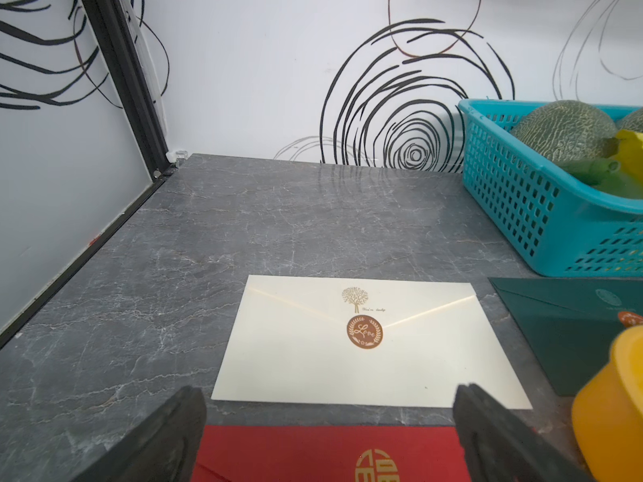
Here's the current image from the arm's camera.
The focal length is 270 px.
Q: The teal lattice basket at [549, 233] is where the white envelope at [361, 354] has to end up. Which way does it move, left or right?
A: right
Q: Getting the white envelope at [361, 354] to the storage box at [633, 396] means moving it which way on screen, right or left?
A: right
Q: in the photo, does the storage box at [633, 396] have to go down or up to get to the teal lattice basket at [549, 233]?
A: up
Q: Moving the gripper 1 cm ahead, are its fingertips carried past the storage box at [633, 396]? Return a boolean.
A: false
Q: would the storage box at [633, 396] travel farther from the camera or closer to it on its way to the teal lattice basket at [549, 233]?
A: farther
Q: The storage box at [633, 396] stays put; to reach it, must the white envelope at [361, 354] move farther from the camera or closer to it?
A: closer
